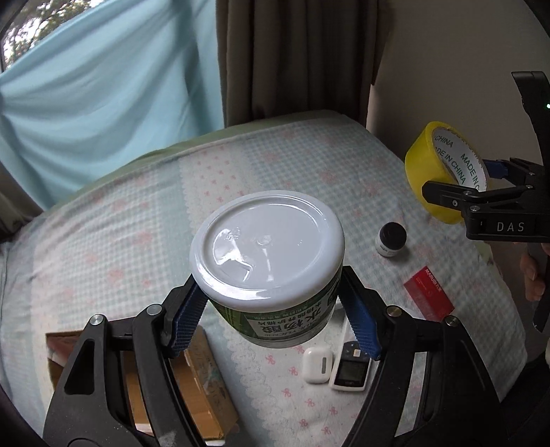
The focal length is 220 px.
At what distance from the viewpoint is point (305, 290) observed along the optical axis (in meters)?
0.076

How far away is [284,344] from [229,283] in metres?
0.049

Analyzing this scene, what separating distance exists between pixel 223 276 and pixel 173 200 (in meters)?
0.443

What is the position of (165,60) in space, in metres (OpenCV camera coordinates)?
(-0.394, -0.574, 0.534)

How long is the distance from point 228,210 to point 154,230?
389mm

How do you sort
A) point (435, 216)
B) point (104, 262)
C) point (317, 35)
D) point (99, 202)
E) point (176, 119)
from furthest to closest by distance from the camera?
point (176, 119) > point (317, 35) > point (99, 202) > point (104, 262) > point (435, 216)

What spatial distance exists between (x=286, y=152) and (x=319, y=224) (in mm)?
493

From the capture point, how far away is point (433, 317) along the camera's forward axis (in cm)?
27.7

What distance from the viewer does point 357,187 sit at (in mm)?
476

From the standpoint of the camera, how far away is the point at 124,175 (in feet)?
1.653

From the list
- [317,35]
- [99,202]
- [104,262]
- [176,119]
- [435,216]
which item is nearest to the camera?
[435,216]

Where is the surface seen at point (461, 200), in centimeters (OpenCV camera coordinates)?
(14.5, -1.6, 12.1)

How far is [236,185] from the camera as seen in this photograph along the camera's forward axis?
48.3 cm

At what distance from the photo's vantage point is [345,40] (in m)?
0.525

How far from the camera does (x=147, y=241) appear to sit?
40.0 cm

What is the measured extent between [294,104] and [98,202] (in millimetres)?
732

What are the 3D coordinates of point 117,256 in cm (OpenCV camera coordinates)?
(-33.9, 7.7, 37.6)

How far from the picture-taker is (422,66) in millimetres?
429

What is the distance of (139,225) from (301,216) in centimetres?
45.4

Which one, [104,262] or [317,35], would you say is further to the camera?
[317,35]

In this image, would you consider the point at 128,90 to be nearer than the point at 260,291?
No

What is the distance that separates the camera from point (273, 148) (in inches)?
22.05

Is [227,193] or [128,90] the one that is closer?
[227,193]
